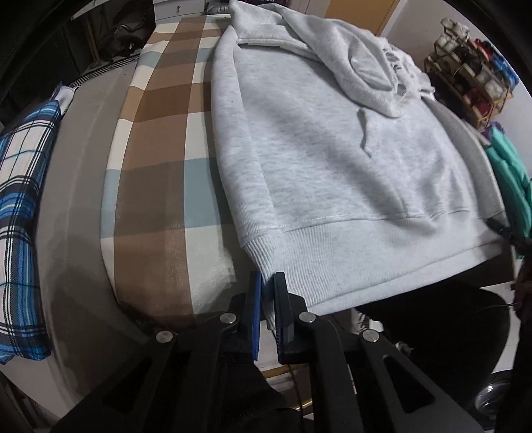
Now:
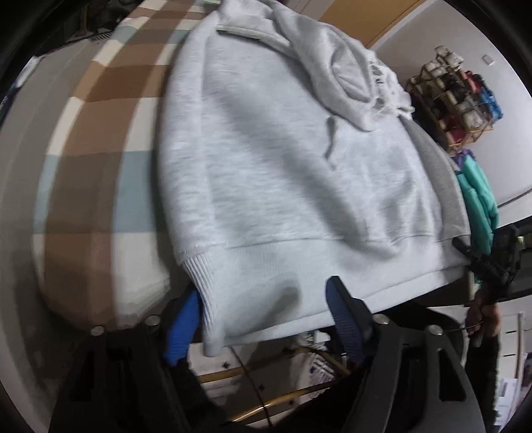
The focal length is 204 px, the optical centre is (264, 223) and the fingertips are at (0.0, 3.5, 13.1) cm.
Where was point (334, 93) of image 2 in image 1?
[358, 87]
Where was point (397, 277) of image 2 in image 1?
[441, 252]
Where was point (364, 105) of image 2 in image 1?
[387, 93]
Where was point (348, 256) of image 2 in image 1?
[393, 233]
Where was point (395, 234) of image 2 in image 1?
[433, 210]
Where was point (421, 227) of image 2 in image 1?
[457, 203]
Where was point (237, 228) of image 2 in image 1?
[294, 214]
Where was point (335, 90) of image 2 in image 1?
[359, 84]
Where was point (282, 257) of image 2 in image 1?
[334, 237]
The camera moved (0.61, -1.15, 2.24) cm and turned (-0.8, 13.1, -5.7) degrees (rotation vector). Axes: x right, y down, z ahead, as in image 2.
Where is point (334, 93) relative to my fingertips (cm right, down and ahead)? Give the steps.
Match in image 1: (358, 87)
Lens distortion: too large to triangulate
Depth by eye ≈ 21.0 cm
Right of the camera ≈ 8.8 cm
Down from the camera ≈ -16.4 cm
From the fingertips = (right, down, depth) − fingertips = (8.8, -16.4, 21.0) − (0.0, 3.5, 13.1) = (8.8, -19.9, 7.9) cm
Between the fingers? no
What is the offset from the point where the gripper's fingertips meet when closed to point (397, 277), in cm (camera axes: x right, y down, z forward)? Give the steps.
Match in image 1: (441, 252)
Lens distortion: too large to triangulate
Depth by eye ≈ 17.3 cm
Right of the camera ≈ 13.7 cm
Down from the camera ≈ 5.6 cm
From the fingertips = (right, down, depth) − fingertips = (13.7, 5.6, 17.3) − (0.0, 3.5, 13.1) = (13.7, 2.1, 4.2) cm
Between the fingers? no
